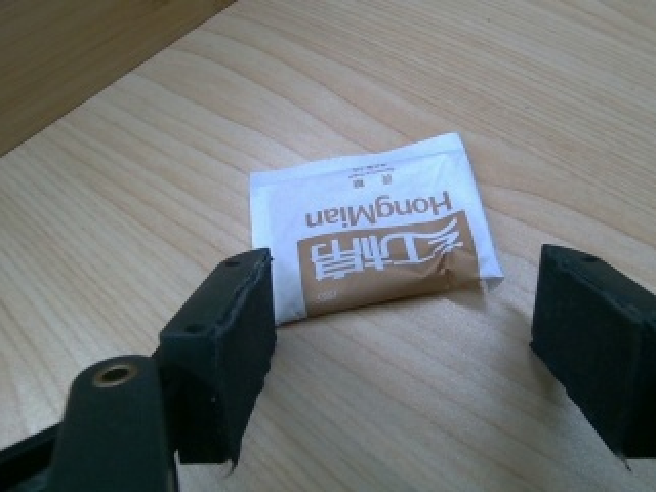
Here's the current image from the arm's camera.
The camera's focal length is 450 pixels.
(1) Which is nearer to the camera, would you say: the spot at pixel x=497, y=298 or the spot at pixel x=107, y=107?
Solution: spot at pixel x=497, y=298
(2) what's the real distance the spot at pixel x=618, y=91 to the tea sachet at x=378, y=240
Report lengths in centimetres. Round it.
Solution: 10
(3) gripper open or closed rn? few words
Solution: open, jaws apart
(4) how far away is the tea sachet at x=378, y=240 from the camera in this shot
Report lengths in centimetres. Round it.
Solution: 11
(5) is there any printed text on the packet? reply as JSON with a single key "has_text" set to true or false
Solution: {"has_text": true}
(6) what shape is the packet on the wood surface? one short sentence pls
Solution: The packet is roughly rectangular.
